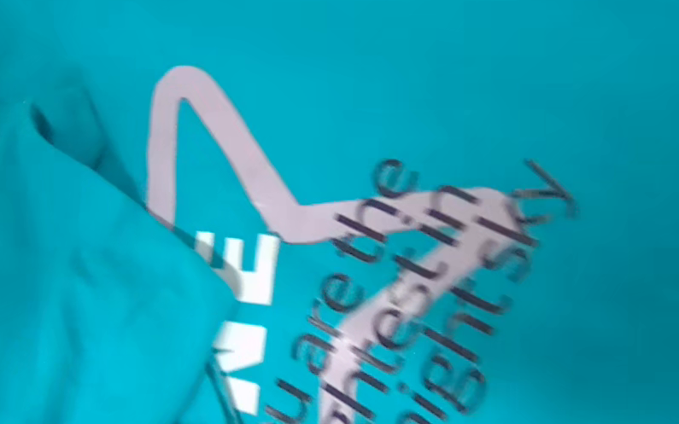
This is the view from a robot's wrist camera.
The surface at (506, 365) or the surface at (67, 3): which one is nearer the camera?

The surface at (506, 365)

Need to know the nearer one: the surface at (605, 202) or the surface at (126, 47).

The surface at (605, 202)

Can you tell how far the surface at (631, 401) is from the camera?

18.1 cm

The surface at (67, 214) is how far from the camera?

20.7 cm

